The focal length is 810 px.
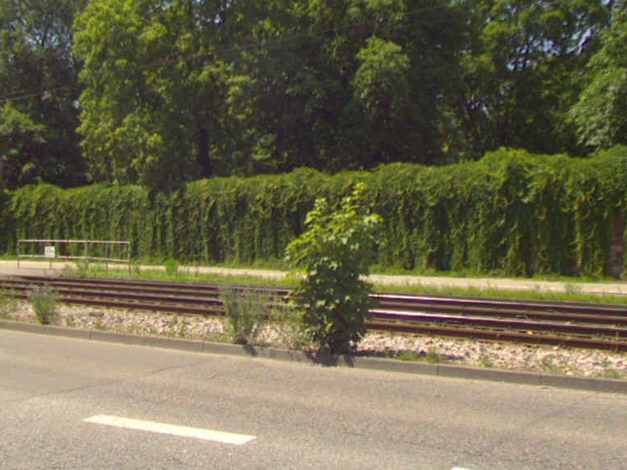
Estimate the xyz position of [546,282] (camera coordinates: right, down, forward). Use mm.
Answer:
(5622, 1129, 21129)

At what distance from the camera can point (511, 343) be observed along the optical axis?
1147cm

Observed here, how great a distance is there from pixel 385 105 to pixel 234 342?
24.2m

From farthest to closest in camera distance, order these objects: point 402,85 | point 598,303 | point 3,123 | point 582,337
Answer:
point 3,123, point 402,85, point 598,303, point 582,337

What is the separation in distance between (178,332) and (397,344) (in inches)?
119

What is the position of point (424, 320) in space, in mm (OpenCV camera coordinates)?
(1760, 1361, 13745)

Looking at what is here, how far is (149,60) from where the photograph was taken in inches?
1209

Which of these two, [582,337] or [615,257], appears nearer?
[582,337]

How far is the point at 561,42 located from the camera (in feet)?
139

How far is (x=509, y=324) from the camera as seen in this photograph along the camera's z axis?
13.0m

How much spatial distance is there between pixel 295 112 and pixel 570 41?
21041mm

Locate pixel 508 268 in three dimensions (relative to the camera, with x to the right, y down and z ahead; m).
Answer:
(5.02, 0.85, 22.45)

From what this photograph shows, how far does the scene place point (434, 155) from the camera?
3444 cm

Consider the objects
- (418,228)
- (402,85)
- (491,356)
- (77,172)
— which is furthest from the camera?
(77,172)

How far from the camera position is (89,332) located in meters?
11.0

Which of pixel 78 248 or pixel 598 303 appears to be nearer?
pixel 598 303

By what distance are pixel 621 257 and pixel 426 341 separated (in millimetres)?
11912

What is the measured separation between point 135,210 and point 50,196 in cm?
523

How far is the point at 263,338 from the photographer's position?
1037 cm

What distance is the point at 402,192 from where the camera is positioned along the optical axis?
23967 mm

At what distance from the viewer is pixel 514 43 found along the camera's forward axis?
141ft

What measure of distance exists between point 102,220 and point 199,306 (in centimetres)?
1596

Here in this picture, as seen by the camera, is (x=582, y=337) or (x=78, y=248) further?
(x=78, y=248)
